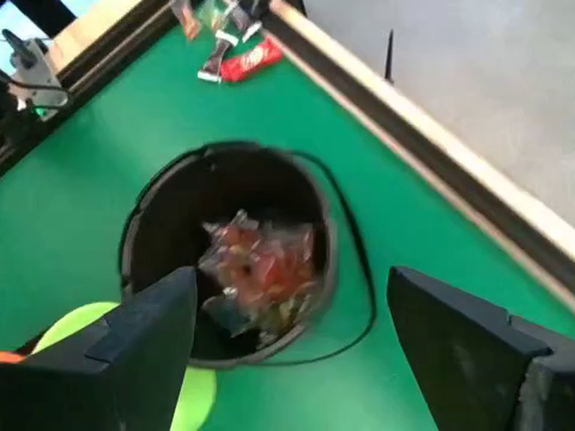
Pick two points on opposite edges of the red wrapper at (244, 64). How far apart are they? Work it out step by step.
True size ≈ 8.1 cm
Edges: (221, 77), (277, 47)
Apparent size = √((277 − 221)² + (77 − 47)²) = 64 px
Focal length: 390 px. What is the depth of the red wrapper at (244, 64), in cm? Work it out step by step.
Distance from the camera = focal length × true size / apparent size = 390 × 8.1 / 64 = 49.4 cm
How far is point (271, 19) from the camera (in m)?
0.52
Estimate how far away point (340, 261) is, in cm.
39.4
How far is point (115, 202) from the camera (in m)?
0.51
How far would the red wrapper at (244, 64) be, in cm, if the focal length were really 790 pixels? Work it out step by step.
Distance from the camera = focal length × true size / apparent size = 790 × 8.1 / 64 = 100.0 cm
